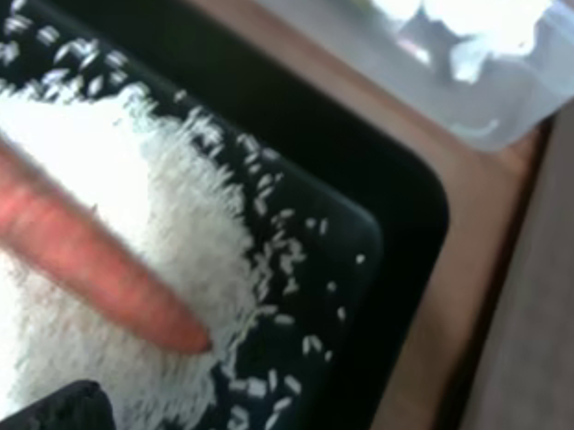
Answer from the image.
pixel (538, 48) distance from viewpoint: 24 cm.
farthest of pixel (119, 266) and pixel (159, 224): Pixel (159, 224).
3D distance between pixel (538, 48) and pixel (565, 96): 3 cm.
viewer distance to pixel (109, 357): 21 cm.
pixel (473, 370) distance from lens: 25 cm.
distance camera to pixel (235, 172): 25 cm.
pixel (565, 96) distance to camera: 25 cm.
